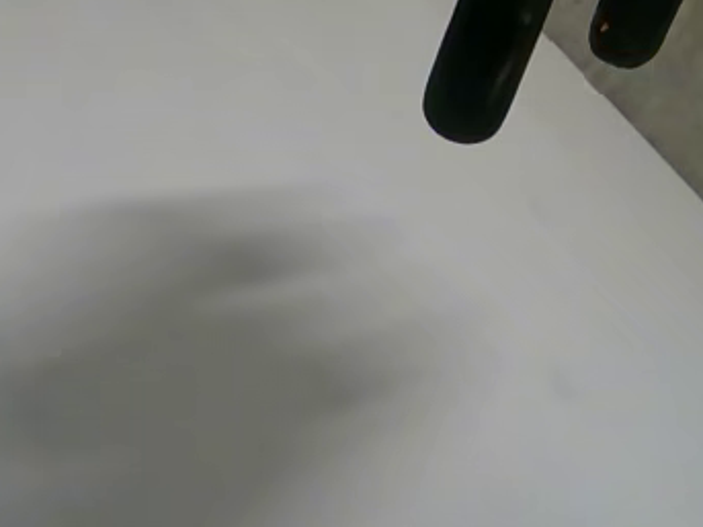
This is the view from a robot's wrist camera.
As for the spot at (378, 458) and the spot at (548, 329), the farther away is the spot at (548, 329).
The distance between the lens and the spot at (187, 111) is 35 centimeters.
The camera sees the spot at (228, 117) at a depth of 36 centimeters.
